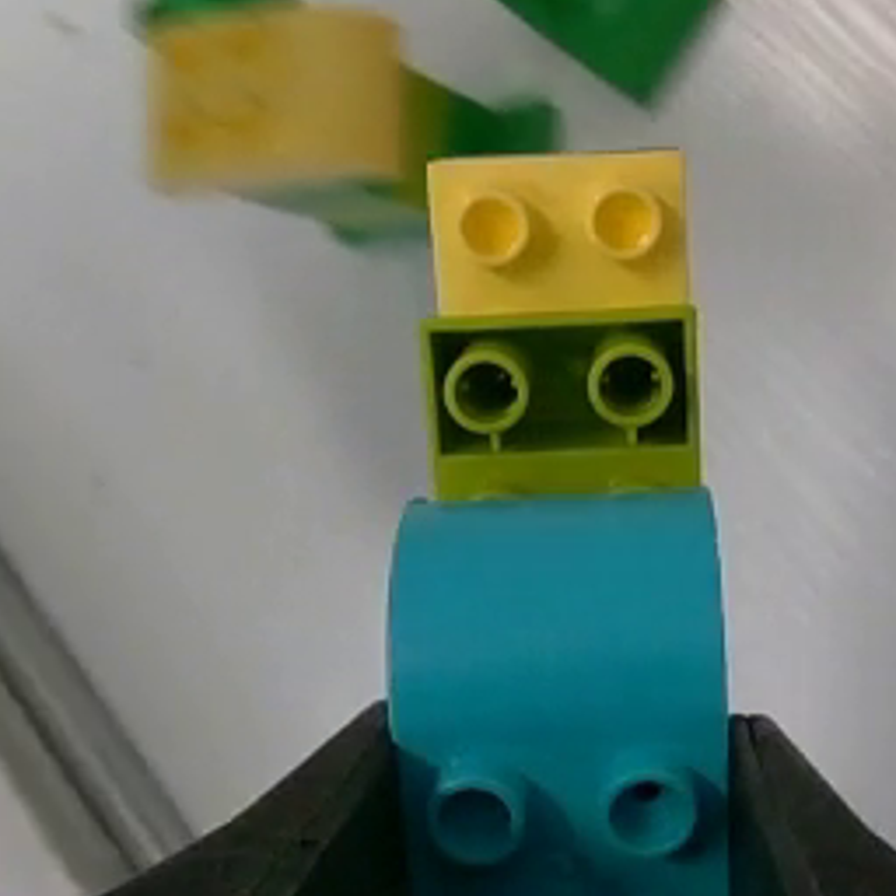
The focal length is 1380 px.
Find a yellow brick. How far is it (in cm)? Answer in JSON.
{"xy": [537, 236], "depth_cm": 17.1}
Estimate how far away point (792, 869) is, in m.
0.097
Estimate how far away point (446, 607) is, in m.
0.134
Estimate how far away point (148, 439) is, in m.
0.405
